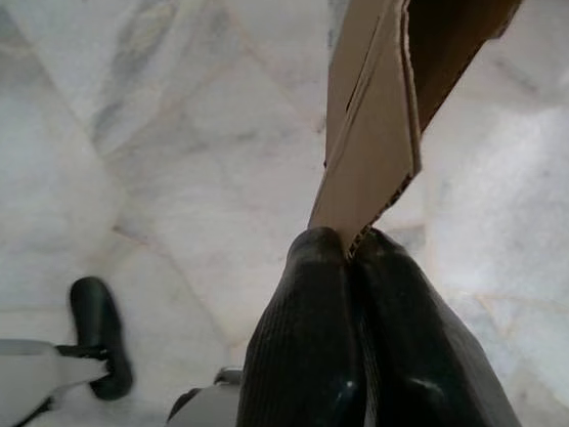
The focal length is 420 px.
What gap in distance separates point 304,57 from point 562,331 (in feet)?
1.91

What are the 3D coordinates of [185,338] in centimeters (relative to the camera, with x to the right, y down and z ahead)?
(-16.2, 20.5, 68.2)

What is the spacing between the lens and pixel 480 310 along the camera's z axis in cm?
64.1

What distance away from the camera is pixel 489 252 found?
645mm

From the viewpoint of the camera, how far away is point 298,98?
0.69m

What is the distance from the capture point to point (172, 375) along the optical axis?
68.1cm

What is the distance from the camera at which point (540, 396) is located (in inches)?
25.10

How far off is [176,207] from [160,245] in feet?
0.23

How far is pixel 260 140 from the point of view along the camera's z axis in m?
0.70

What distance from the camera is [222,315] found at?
2.233 ft

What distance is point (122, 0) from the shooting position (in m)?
0.72

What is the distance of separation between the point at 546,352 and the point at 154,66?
2.562 feet

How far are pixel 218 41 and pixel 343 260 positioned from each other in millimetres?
709

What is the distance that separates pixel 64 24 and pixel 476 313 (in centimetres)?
84.8

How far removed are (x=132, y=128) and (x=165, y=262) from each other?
0.24m

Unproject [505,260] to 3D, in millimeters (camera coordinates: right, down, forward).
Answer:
(338, 72, 643)

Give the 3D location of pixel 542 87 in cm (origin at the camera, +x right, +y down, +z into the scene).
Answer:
(40.3, -19.6, 65.4)

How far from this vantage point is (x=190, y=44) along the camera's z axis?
0.71m
